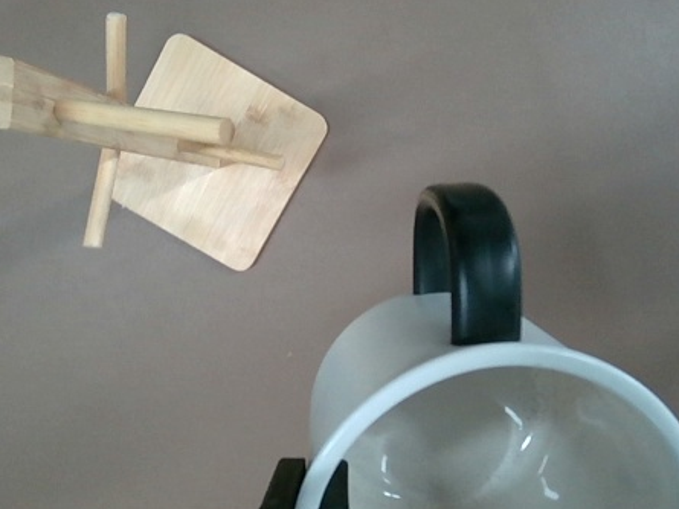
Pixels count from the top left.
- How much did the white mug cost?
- The photo doesn't show the mug's price, so I can't tell.
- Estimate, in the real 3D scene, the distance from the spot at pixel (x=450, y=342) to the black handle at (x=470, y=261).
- 0.8 inches
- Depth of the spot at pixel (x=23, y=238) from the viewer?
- 22.3 inches
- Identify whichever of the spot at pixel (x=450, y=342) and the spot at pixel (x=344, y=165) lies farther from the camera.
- the spot at pixel (x=344, y=165)
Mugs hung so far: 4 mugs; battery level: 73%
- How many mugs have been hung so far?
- 4 mugs
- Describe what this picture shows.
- A white mug with a black handle is at the lower right, by the gripper, with a wooden stand with pegs at the upper left on a plain brownish-grey surface.
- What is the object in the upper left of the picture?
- A wooden mug rack
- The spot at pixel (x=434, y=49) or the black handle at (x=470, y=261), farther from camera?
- the spot at pixel (x=434, y=49)
